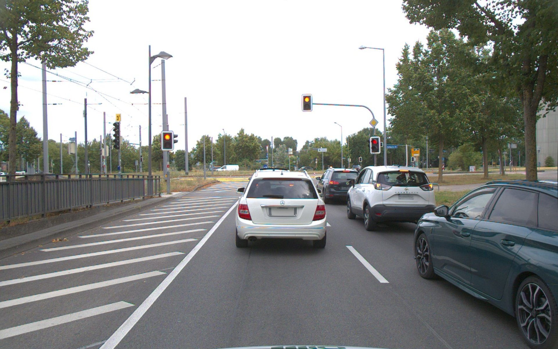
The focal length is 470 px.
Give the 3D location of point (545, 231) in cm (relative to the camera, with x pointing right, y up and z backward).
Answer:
(237, -52, -424)

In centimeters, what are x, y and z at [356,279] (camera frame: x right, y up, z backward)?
(101, -143, -652)

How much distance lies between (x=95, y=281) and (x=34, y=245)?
313 cm

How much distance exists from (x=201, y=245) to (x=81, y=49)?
5.66 metres

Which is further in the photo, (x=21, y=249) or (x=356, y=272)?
(x=21, y=249)

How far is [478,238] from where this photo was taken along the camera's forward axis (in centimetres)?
528

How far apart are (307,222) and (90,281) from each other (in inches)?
146

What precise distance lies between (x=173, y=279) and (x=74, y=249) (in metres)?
3.17

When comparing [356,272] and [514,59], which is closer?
[356,272]

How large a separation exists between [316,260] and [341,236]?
2985 mm

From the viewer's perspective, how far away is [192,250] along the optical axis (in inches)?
338

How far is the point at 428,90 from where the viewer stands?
1377 inches

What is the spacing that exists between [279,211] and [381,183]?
3999 millimetres

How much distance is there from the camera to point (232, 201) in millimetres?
20827

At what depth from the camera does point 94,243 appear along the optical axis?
9.55 m

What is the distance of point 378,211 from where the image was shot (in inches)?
448

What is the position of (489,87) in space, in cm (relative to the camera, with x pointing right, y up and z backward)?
(555, 216, -1266)

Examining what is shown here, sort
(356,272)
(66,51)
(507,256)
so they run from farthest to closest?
(66,51) → (356,272) → (507,256)

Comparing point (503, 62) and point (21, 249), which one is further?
point (503, 62)

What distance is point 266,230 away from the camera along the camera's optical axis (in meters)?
8.21

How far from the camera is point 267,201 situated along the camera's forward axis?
27.4 ft

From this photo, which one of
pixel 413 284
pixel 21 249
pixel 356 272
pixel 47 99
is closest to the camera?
pixel 413 284

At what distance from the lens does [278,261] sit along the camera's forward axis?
778 cm
